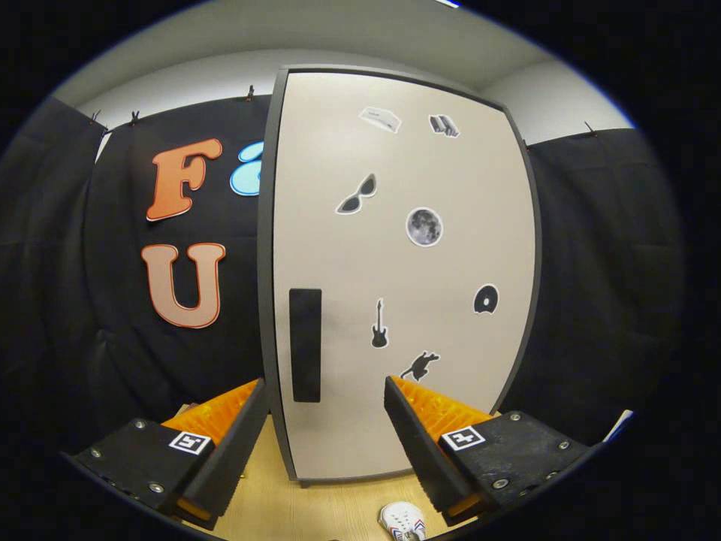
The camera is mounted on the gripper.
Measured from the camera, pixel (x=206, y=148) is 0.54m away.
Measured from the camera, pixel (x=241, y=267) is 0.55m away.
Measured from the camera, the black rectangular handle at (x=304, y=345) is 0.23m away.
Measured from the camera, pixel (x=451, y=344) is 0.26m away.
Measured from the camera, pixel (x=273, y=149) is 0.21m away.
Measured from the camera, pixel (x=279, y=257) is 0.22m away.
